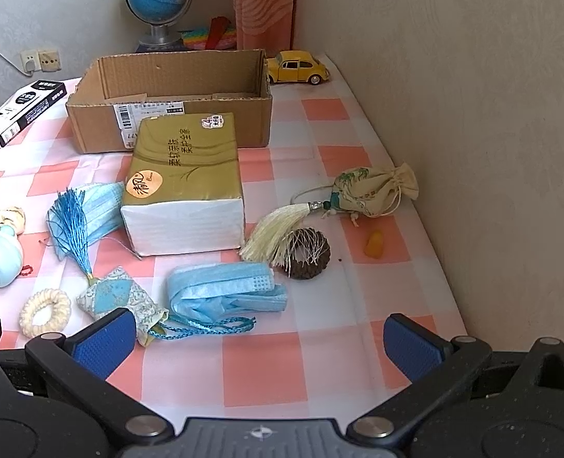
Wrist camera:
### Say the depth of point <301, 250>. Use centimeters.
I'd say 31 cm.

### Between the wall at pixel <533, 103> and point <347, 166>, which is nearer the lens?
The wall at pixel <533, 103> is closest.

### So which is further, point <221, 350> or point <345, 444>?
Point <221, 350> is farther.

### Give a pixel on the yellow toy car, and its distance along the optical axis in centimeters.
<298, 67>, 53 cm

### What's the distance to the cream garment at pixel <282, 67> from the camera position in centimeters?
I can't find the cream garment in this picture.

